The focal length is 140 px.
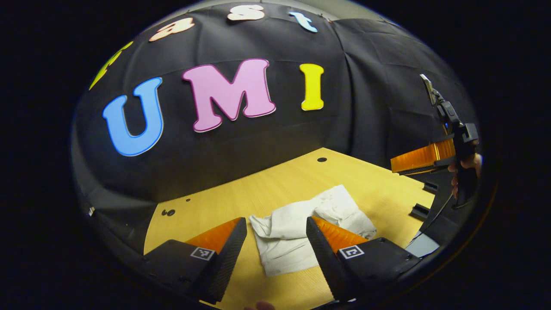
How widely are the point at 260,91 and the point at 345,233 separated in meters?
0.503

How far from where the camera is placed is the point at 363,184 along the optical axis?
465mm

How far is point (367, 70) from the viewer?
53.9 cm

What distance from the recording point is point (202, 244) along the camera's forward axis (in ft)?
0.244

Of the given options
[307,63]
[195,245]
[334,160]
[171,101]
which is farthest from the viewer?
[334,160]

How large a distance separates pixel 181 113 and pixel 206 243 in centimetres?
42.5

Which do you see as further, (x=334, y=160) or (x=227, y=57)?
(x=334, y=160)

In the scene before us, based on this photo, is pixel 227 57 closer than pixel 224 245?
No

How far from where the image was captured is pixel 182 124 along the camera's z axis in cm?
35.6

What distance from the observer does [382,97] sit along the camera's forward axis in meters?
0.583

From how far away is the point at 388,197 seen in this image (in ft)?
1.165

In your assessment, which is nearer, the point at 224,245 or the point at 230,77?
the point at 224,245

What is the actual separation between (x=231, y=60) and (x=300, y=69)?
299mm

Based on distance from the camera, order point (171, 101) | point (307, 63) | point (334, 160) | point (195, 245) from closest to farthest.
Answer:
1. point (195, 245)
2. point (171, 101)
3. point (307, 63)
4. point (334, 160)

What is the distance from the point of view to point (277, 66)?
0.417m

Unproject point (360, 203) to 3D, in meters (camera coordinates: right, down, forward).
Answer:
(0.291, 0.176, 0.379)

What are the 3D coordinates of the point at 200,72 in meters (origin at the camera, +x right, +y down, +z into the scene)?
(-0.231, -0.299, 0.300)

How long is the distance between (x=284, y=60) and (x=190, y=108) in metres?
0.404

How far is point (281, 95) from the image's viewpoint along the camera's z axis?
0.497 meters

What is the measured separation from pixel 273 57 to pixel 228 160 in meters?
0.493

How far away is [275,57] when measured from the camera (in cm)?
39.1

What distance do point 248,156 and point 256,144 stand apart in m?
0.070

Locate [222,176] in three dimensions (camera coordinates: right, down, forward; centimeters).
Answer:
(-22.2, 9.0, 54.3)
